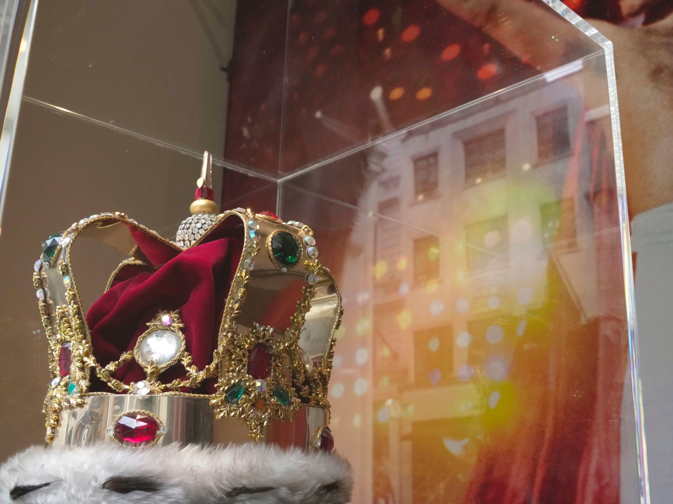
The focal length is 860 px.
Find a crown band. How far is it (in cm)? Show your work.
Position in the image: (179, 423)
Edges: (60, 418), (327, 430)
Size in pixels = sqrt((327 - 60)^2 + (430 - 418)^2) = 267 px
True size ≈ 19.0 cm
Depth = focal length * true size / size in pixels = 860 * 19.0 / 267 = 61.2 cm
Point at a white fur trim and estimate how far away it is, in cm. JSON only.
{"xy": [173, 480], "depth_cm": 56.6}
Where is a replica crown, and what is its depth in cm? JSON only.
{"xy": [185, 369], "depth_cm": 63.5}
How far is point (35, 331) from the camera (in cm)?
68.5
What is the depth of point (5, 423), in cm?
65.0
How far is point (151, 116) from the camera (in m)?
0.827
